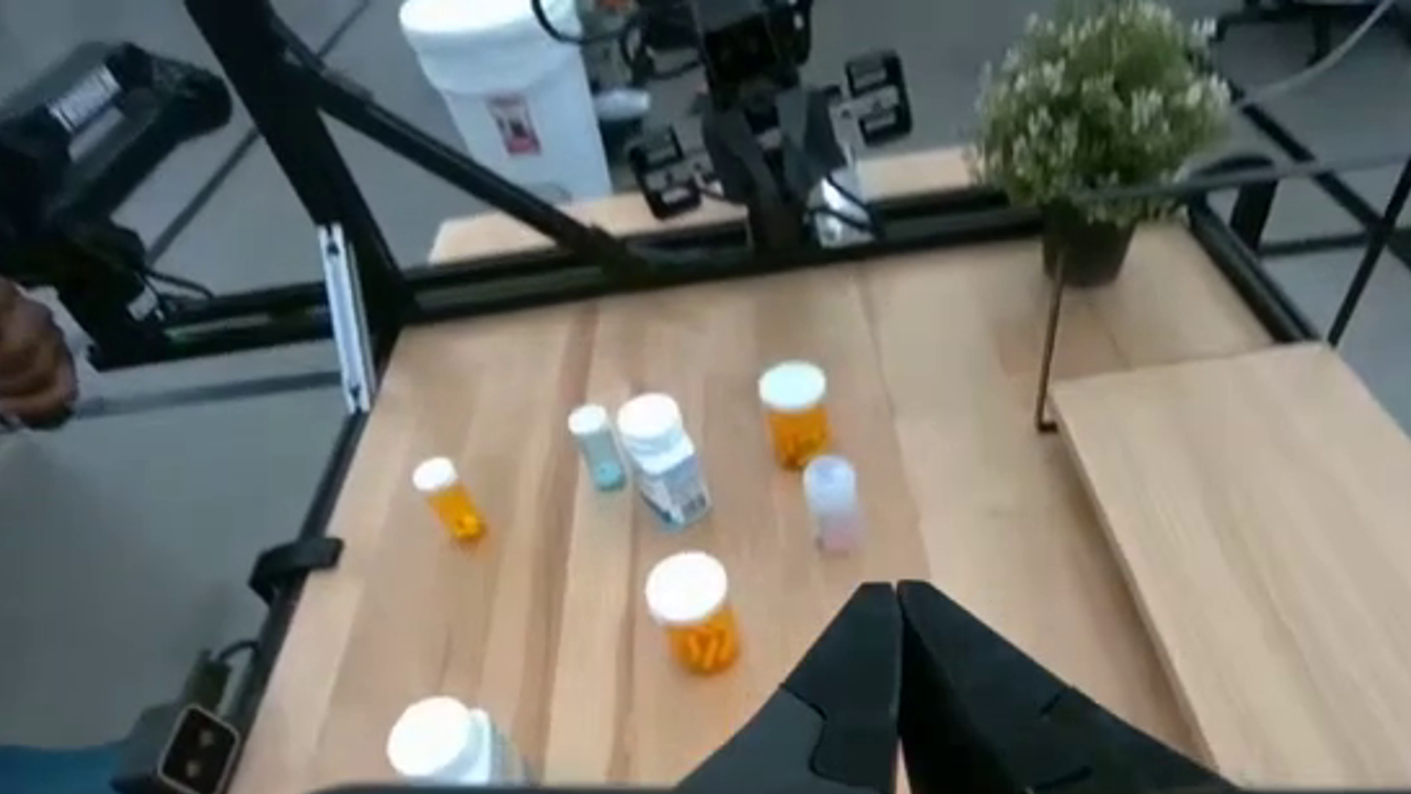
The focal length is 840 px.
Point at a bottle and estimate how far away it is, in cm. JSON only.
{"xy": [660, 448], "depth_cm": 52.4}
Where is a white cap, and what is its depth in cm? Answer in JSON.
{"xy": [688, 578], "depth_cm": 46.0}
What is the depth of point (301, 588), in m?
0.567
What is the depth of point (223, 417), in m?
2.032
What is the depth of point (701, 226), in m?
0.783
